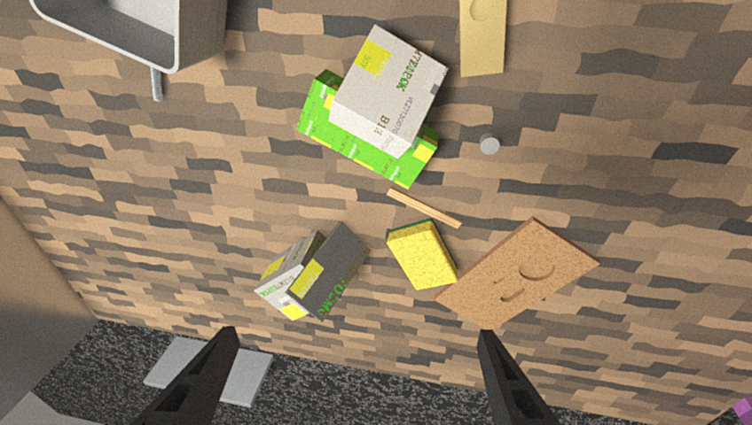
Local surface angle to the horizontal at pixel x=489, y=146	0°
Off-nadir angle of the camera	38°
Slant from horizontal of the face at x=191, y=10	90°
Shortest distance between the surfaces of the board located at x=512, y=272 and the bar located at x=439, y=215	6 cm
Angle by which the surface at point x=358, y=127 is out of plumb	49°
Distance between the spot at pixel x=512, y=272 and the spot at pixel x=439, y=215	13 cm
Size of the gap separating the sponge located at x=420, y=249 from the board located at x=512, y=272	1 cm
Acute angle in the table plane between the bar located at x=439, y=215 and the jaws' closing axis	25°
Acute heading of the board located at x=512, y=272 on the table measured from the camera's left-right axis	59°
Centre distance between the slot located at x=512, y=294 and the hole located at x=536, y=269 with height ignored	6 cm
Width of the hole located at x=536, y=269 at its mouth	4 cm
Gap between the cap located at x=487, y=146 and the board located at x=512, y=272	10 cm
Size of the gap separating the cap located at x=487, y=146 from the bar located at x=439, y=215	10 cm
